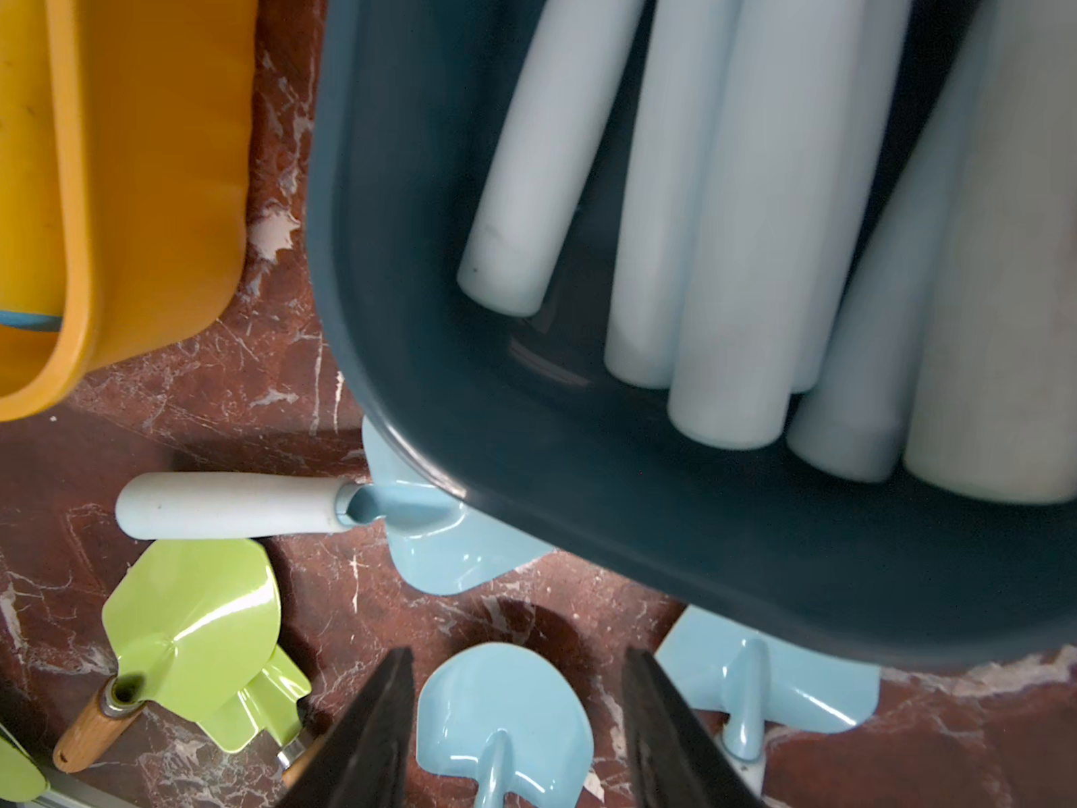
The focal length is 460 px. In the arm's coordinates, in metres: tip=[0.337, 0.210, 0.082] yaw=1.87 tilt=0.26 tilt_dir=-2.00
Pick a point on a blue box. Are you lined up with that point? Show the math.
Blue box: pixel (513, 456)
Spot straight below the gripper: (559, 492)
Error right in the picture ~ -0.007 m
Error up in the picture ~ 0.035 m
Picture right, in the arm's axes = (cos(yaw), sin(yaw)) = (cos(1.87), sin(1.87)) = (-0.295, 0.956)
Picture up, in the arm's axes = (-sin(yaw), cos(yaw)) = (-0.956, -0.295)
Move = error right * picture right + error up * picture up = -0.007 * (-0.295, 0.956) + 0.035 * (-0.956, -0.295) = (-0.031, -0.017) m
New position = tip + move = (0.337, 0.210) + (-0.031, -0.017) = (0.306, 0.193) m
Distance to move = sqrt((-0.031)**2 + (-0.017)**2) = 0.035 m
Lined up (within 0.02 m)? 0.035 >= 0.02, so no
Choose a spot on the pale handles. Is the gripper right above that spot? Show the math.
Pale handles: pixel (722, 245)
Spot straight below the gripper: (559, 492)
Error right in the picture ~ 0.037 m
Error up in the picture ~ 0.080 m
Picture right, in the arm's axes = (cos(yaw), sin(yaw)) = (cos(1.87), sin(1.87)) = (-0.295, 0.956)
Picture up, in the arm's axes = (-sin(yaw), cos(yaw)) = (-0.956, -0.295)
Move = error right * picture right + error up * picture up = 0.037 * (-0.295, 0.956) + 0.080 * (-0.956, -0.295) = (-0.087, 0.012) m
New position = tip + move = (0.337, 0.210) + (-0.087, 0.012) = (0.250, 0.222) m
Distance to move = sqrt((-0.087)**2 + 0.012**2) = 0.088 m
Lined up (within 0.02 m)? 0.088 >= 0.02, so no
